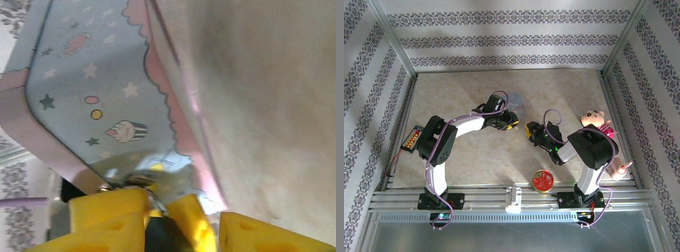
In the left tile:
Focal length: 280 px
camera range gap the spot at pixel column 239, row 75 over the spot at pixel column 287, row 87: 5 cm.
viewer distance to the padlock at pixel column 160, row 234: 13 cm.
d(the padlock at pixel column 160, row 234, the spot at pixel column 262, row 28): 10 cm.
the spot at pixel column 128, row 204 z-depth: 13 cm.
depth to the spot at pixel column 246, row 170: 21 cm.
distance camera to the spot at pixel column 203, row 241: 14 cm.
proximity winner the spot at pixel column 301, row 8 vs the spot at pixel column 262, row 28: The spot at pixel column 301, row 8.
